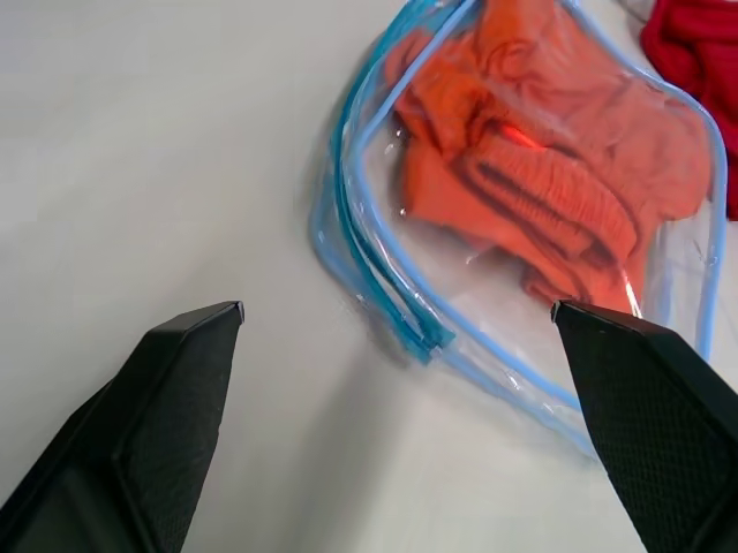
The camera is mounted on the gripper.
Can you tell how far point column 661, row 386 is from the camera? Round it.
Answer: 0.07 metres.
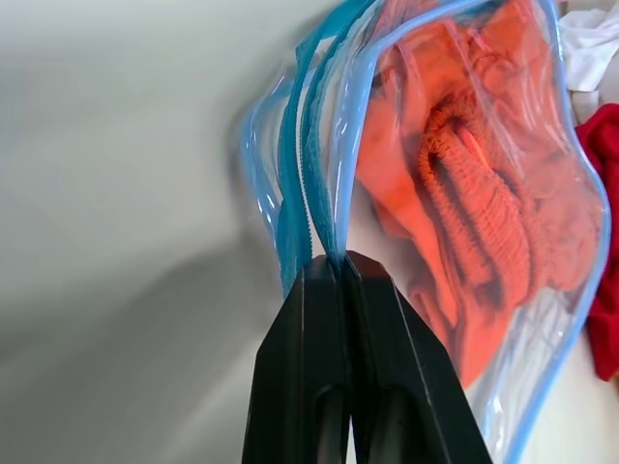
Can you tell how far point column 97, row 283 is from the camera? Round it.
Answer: 0.10 metres.
